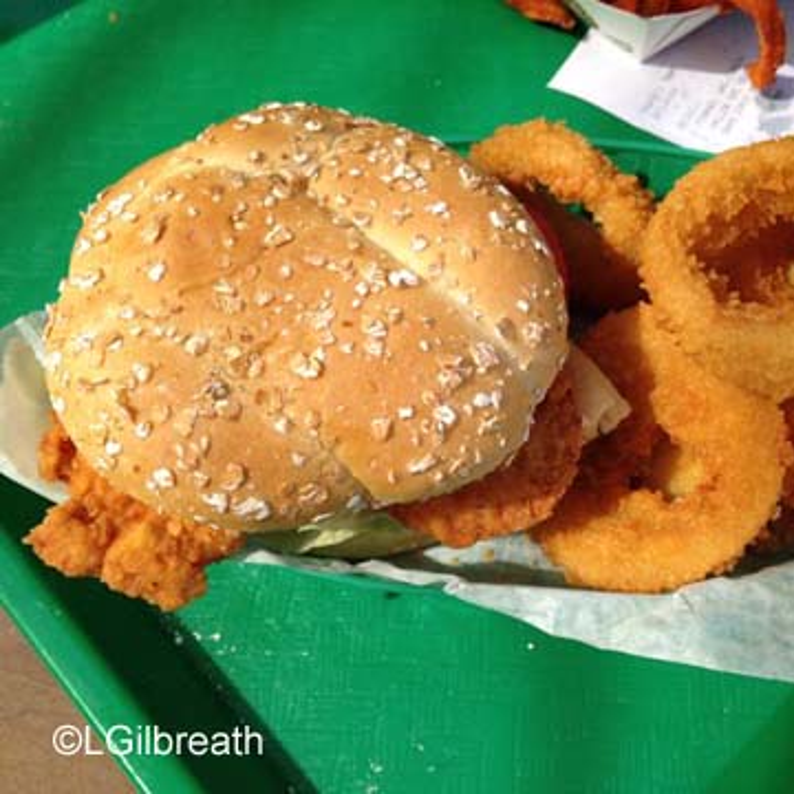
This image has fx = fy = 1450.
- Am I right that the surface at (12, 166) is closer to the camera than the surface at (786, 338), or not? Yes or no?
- no
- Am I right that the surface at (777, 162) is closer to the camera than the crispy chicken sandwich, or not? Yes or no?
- no
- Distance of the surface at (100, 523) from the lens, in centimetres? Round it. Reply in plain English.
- I'd estimate 33 cm.
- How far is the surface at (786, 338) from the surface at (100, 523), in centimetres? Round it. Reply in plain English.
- Estimated: 16 cm.
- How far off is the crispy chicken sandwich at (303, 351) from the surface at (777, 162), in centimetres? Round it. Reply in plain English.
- The distance is about 13 cm.
